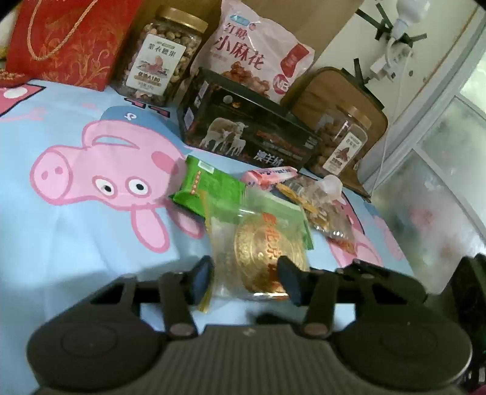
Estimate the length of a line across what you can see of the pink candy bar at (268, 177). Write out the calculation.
Real span ≈ 2.6 cm
Endpoints: (268, 168), (270, 188)
Span in pixels = sqrt((270 - 268)^2 + (188 - 168)^2) = 20 px
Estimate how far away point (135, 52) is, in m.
0.234
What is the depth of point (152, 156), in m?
0.210
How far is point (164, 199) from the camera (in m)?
0.181
